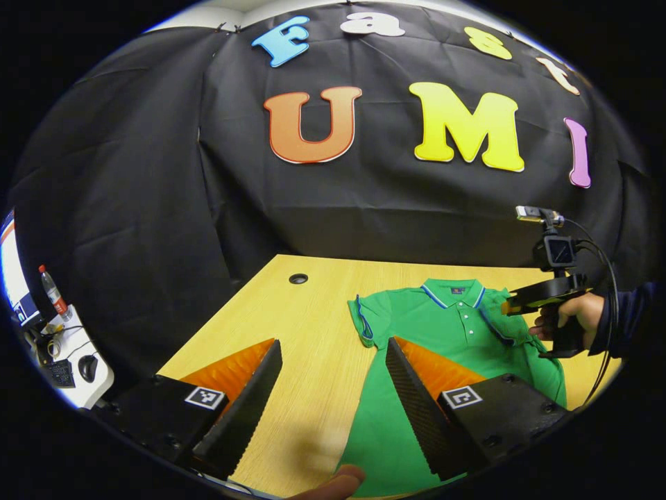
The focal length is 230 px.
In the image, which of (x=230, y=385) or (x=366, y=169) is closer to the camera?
(x=230, y=385)

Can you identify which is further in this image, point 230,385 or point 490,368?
point 490,368

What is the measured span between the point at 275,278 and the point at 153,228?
0.425 metres

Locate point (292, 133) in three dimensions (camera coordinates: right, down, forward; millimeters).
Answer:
(-123, -395, 574)

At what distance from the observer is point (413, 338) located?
36.5cm

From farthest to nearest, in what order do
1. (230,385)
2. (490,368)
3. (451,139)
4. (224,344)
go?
(451,139), (224,344), (490,368), (230,385)

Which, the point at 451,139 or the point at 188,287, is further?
the point at 188,287

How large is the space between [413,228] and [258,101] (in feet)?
2.243

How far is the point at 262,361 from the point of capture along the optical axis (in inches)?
4.36

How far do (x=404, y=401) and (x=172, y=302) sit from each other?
0.768 metres

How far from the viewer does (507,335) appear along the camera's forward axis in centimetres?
31.0

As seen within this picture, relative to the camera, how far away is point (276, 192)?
0.646 m

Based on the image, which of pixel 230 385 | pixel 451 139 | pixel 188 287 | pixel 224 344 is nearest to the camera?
pixel 230 385

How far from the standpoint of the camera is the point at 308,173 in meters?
0.607

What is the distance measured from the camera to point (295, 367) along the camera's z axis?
32.3cm

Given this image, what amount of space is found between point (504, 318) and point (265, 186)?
29.98 inches

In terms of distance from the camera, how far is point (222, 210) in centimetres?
69.0

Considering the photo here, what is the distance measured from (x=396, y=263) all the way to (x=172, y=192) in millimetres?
740

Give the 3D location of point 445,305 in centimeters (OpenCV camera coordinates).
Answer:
(24.9, 14.1, 43.5)

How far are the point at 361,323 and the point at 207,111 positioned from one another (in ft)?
2.817

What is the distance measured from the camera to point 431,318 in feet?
1.341

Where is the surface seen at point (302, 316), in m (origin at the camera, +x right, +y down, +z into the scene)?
(-0.065, 0.159, 0.448)

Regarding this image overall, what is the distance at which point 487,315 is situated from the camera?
382 mm
